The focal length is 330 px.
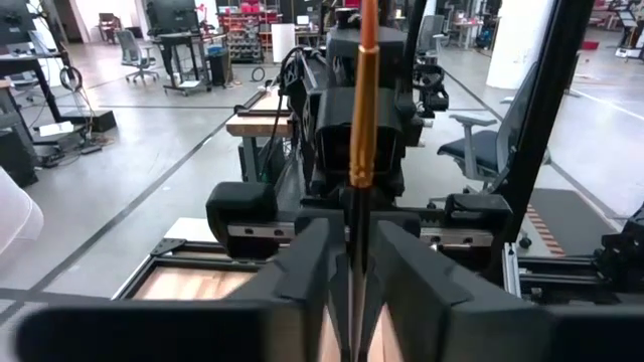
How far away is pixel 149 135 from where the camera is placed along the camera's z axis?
155.33 inches

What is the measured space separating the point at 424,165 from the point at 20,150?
144.56 inches

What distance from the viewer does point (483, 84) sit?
5168mm

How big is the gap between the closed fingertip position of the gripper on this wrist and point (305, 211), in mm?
101

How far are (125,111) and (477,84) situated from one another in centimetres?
539.5

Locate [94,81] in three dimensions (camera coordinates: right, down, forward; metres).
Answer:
(-3.891, -1.726, 5.459)

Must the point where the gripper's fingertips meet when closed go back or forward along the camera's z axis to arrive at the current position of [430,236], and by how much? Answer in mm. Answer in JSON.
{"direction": "forward", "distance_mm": 98}

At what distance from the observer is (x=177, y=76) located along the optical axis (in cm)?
550.2

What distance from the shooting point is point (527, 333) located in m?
0.039

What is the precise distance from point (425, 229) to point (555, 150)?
3.967 metres

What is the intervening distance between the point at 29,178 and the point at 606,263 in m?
3.987

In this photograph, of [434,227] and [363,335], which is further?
[434,227]

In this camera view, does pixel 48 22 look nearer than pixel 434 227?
No

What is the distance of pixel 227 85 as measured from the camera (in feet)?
18.578

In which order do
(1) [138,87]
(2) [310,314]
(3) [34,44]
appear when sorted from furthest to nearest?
(1) [138,87] > (3) [34,44] > (2) [310,314]

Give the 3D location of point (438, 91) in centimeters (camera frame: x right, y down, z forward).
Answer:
(52.2, -42.5, 148.5)

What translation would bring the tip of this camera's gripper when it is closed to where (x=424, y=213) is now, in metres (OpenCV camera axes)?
(0.056, 0.001, 0.107)

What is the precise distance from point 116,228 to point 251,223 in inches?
102.86

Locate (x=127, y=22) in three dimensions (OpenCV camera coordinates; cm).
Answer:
(-362.4, -297.3, 594.1)

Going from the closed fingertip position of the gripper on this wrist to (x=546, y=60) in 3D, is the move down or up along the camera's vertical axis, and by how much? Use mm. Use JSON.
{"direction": "up", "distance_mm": 202}

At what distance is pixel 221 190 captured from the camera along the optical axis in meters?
0.218

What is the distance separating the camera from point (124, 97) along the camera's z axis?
16.890 ft

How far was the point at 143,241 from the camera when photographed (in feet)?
7.310

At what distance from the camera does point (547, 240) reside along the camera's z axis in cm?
216.7

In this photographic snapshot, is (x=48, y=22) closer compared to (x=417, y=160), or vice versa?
(x=417, y=160)

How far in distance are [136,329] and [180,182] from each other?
318.0 centimetres

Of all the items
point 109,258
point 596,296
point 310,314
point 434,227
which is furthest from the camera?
point 109,258
